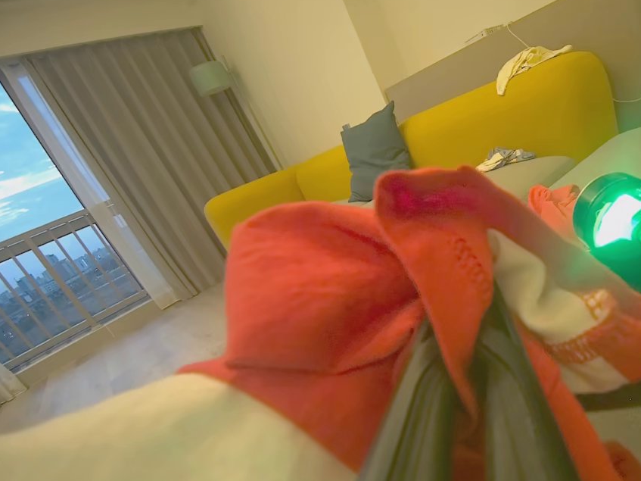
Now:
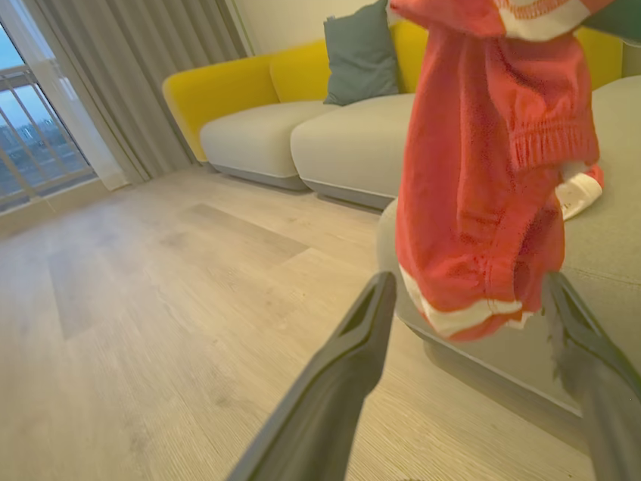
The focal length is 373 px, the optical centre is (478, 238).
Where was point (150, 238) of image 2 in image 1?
[203, 352]
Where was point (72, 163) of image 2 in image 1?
[124, 285]
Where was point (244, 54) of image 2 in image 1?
[272, 168]
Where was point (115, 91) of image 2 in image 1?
[162, 219]
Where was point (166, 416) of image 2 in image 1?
out of view
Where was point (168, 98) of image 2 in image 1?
[210, 219]
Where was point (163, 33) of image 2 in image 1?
[201, 162]
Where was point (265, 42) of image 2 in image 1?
[290, 154]
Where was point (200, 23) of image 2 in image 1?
[233, 147]
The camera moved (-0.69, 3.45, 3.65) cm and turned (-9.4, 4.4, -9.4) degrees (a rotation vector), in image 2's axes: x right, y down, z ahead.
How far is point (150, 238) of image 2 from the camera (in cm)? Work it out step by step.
Same point in image 1: (203, 352)
Lens distortion: too large to triangulate
Depth by eye ≈ 170.1 cm
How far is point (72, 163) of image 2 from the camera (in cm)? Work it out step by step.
Same point in image 1: (124, 285)
Lens distortion: too large to triangulate
Depth by eye ≈ 259.1 cm
